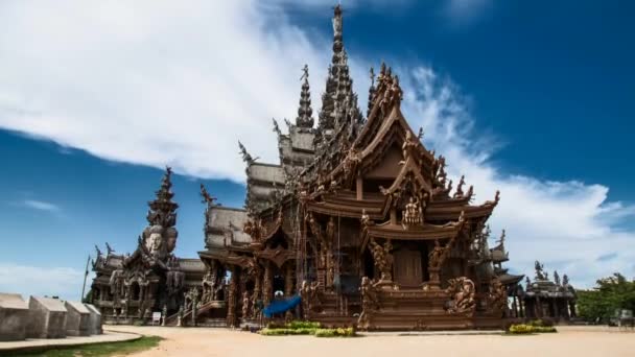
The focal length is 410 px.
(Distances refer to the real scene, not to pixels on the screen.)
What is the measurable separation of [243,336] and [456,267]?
11.4 meters

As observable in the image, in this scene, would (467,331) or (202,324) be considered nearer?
(467,331)

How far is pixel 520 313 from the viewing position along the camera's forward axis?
36562 millimetres

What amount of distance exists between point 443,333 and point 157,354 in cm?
1010

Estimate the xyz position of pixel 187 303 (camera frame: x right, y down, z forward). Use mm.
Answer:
(-11091, 10645, 35000)

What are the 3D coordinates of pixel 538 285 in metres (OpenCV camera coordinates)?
(20.30, 9.84, 37.72)

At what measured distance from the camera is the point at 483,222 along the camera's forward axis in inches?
835

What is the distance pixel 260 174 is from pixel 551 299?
97.1 ft

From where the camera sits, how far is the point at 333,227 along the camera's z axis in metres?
19.8

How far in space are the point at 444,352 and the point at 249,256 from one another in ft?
68.7

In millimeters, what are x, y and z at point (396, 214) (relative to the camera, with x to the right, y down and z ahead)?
(3807, 1740, 19812)

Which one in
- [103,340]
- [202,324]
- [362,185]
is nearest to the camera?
[103,340]

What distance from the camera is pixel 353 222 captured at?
20594 millimetres

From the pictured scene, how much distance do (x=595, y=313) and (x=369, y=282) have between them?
31263mm

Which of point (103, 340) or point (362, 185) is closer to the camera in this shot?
point (103, 340)

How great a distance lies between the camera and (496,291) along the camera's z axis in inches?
702

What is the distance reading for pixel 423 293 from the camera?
1706 cm

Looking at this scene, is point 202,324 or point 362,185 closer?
point 362,185

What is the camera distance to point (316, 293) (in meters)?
17.4

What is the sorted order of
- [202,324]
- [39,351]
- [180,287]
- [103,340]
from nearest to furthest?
[39,351], [103,340], [202,324], [180,287]

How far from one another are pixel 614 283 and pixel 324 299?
29.6 metres

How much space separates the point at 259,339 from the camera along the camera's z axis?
519 inches

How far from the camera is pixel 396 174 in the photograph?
2245cm
